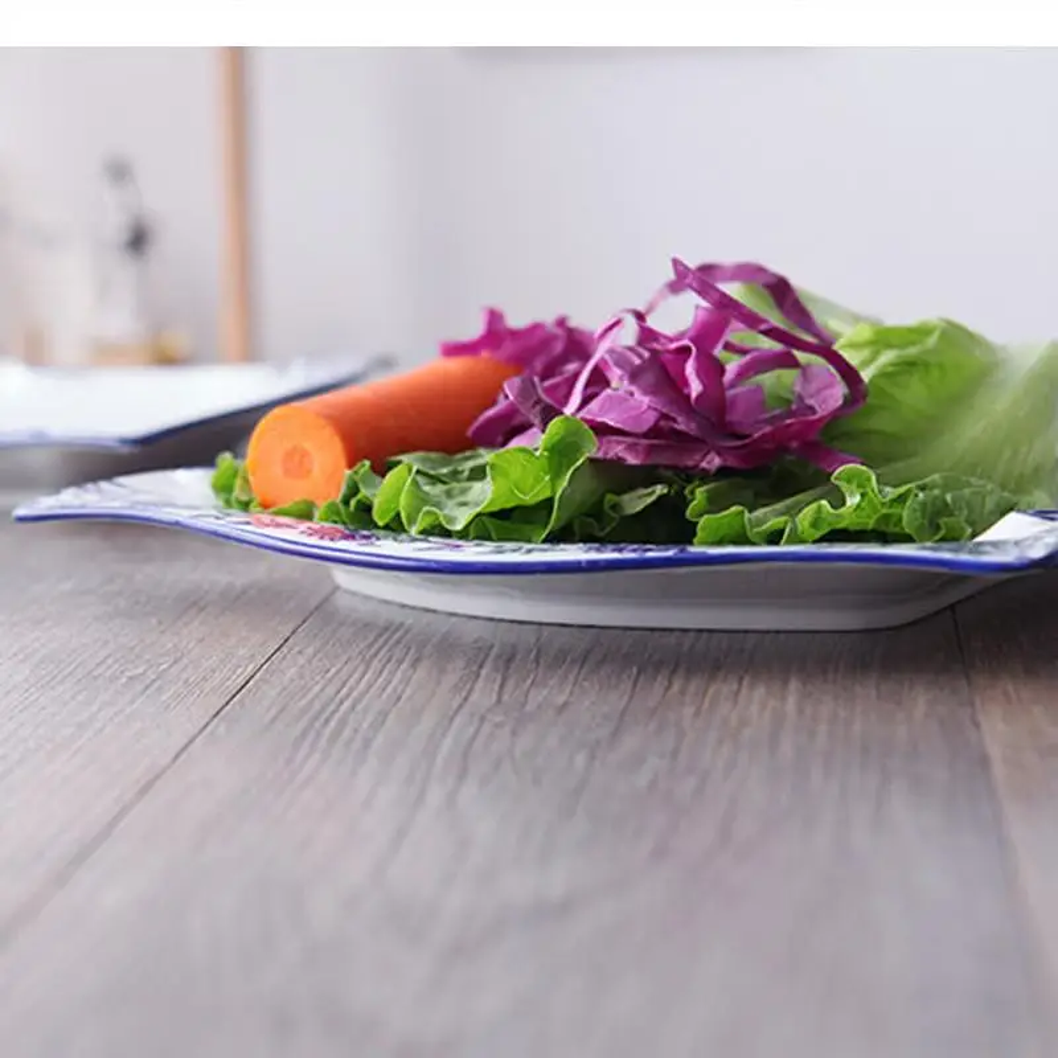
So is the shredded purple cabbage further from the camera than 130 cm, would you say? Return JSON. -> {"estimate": false}
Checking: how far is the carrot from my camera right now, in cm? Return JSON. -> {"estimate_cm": 86.2}
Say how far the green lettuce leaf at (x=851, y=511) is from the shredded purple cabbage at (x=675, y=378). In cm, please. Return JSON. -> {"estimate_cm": 7.9}
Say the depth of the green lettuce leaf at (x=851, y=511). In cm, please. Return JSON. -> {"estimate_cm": 75.6}
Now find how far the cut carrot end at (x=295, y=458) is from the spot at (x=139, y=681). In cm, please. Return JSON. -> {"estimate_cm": 14.1}
